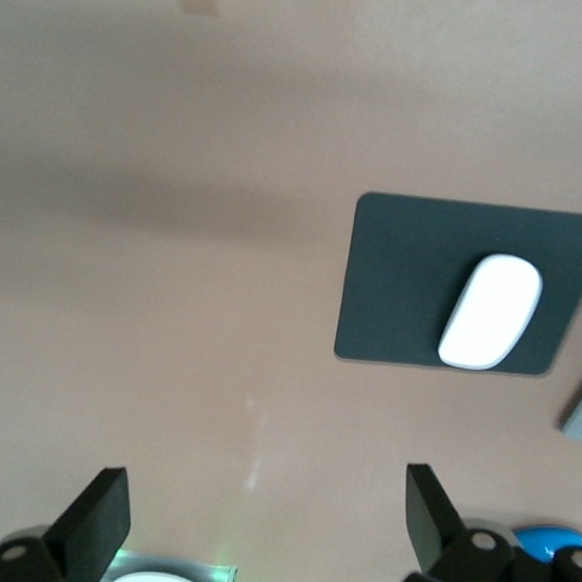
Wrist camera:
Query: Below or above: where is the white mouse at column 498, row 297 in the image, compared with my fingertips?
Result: above
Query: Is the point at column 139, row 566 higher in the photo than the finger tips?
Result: no
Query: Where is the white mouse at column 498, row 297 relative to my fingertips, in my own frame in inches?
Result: 6.8 right; 1.7 up; 8.7 forward
